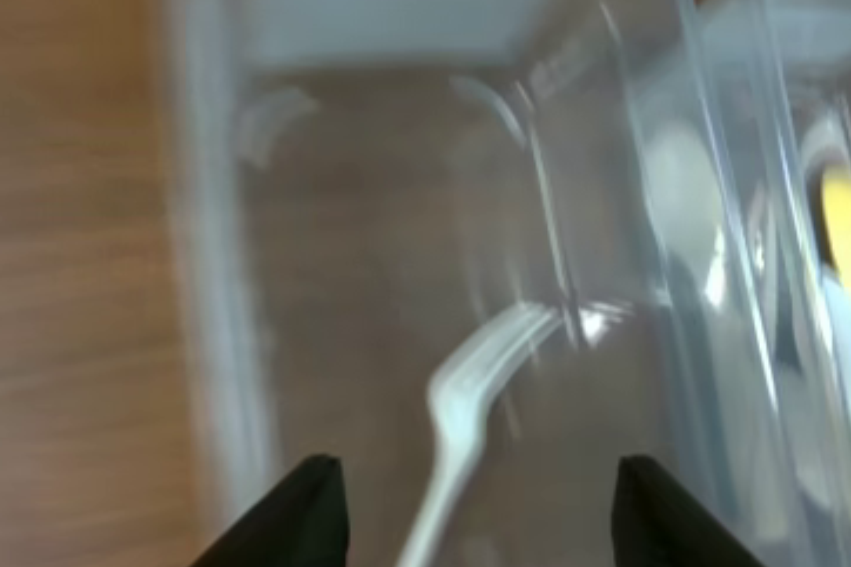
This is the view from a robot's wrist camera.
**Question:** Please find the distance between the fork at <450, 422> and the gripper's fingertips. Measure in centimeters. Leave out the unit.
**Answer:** 17.4

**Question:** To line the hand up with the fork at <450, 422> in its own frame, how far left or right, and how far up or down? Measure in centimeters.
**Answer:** left: 1.3; down: 10.6

